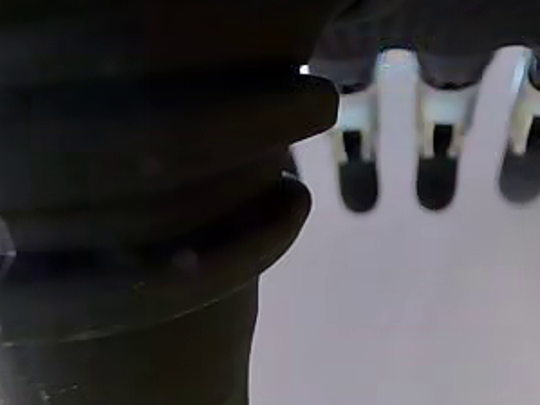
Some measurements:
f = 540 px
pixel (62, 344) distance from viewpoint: 6.4 centimetres.
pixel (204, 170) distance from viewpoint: 5.7 centimetres.
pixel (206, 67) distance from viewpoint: 5.6 centimetres.
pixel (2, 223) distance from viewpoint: 5.7 centimetres.
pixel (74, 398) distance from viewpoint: 6.7 centimetres.
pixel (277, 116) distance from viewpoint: 6.1 centimetres.
